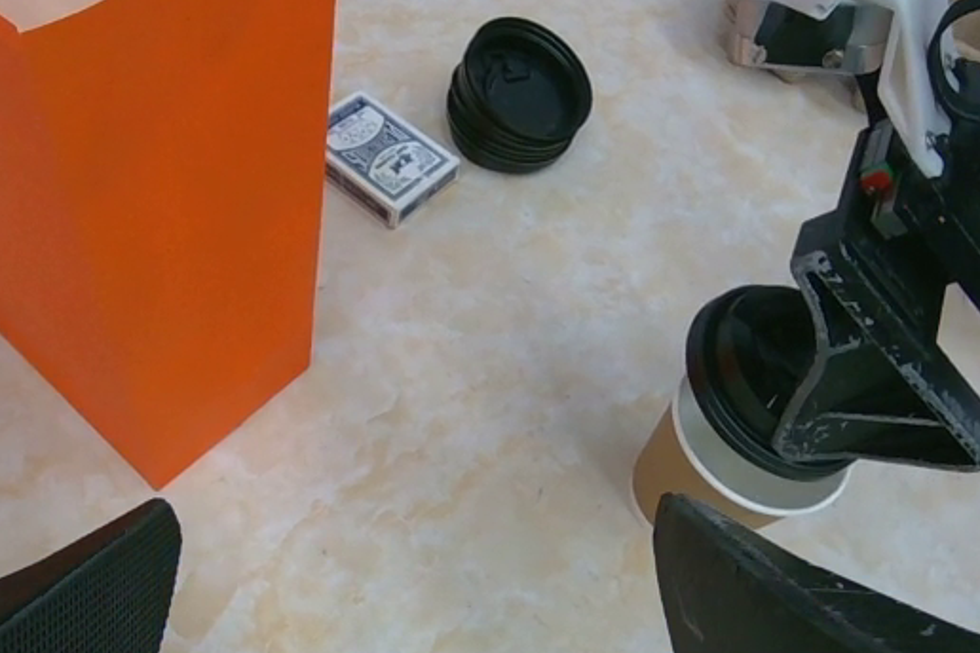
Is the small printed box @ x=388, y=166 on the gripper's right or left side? Left for the small printed box @ x=388, y=166.
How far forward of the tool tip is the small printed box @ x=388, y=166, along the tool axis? The small printed box @ x=388, y=166: 376 mm.
